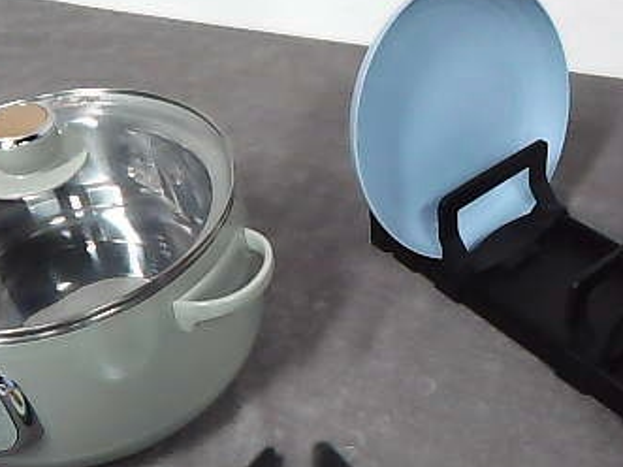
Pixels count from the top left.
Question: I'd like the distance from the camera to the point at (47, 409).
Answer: 46.7cm

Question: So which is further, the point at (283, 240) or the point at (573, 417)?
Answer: the point at (283, 240)

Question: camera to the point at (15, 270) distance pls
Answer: 59.8cm

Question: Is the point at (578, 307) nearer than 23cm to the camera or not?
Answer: no

